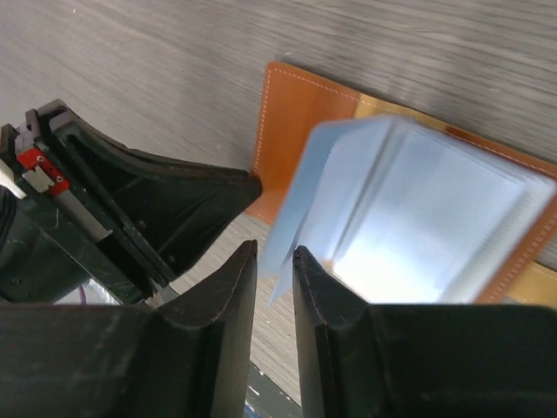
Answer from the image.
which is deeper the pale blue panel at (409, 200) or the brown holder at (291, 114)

The brown holder.

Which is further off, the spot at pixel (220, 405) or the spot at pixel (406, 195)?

The spot at pixel (406, 195).

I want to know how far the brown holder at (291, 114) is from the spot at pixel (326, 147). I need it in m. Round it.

~0.03 meters.

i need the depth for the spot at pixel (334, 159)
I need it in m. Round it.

~0.19 meters.

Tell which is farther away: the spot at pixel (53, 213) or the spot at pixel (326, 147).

The spot at pixel (326, 147).

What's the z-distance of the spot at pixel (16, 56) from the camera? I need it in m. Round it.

~0.41 meters.

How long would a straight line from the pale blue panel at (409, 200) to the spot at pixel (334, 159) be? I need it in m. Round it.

~0.04 meters.

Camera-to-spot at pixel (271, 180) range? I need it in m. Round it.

~0.23 meters.

